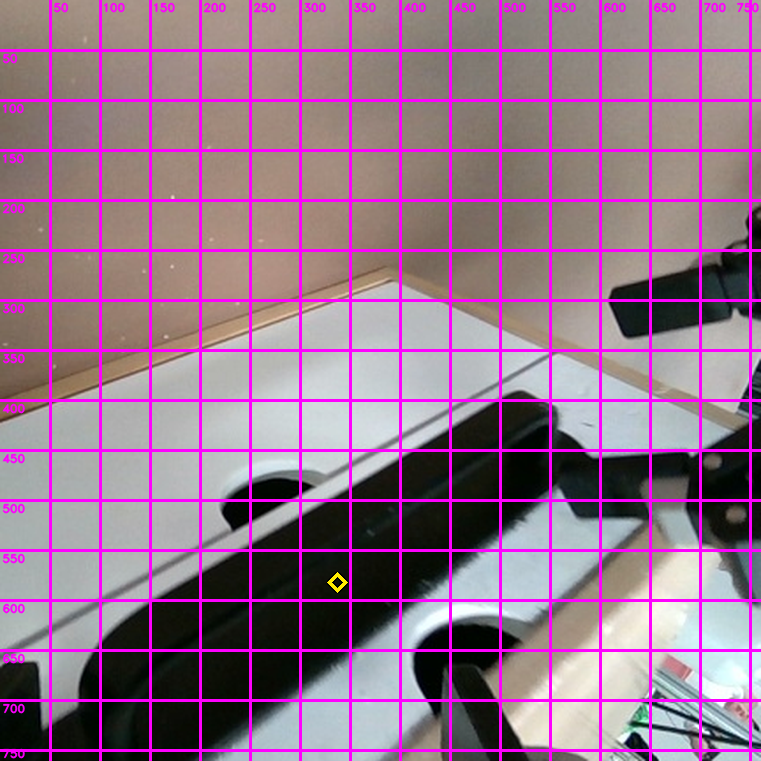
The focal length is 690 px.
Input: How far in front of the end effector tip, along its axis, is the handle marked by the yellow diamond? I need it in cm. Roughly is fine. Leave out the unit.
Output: 2
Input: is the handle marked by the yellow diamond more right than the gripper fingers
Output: Yes.
